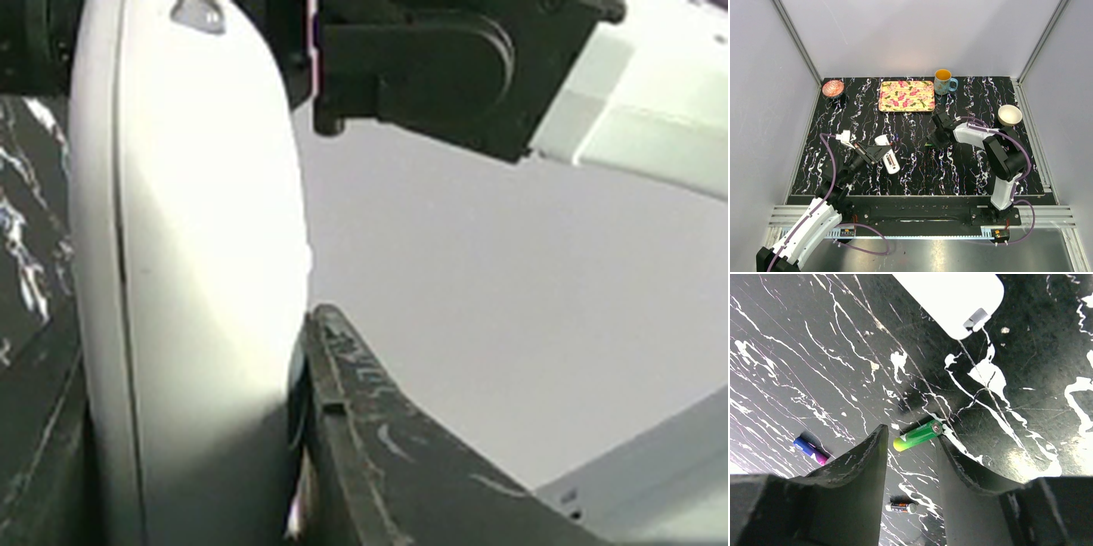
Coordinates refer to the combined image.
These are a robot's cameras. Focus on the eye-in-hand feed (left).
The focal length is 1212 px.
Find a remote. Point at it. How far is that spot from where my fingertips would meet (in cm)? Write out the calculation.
Where the fingertips would meet: pixel (202, 326), depth ~ 14.9 cm
Remote: pixel (187, 348), depth ~ 9.9 cm
Ahead = object depth - fingertip depth = 9.9 - 14.9 = -5.0 cm
Right of the fingertips ~ -0.1 cm
Down from the fingertips ~ -0.5 cm
Distance = sqrt(ahead**2 + right**2 + down**2) = sqrt((-5.0)**2 + (-0.1)**2 + (-0.5)**2) = 5.0 cm
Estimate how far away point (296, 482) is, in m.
0.111
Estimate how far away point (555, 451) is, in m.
0.844
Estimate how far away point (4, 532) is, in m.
0.077
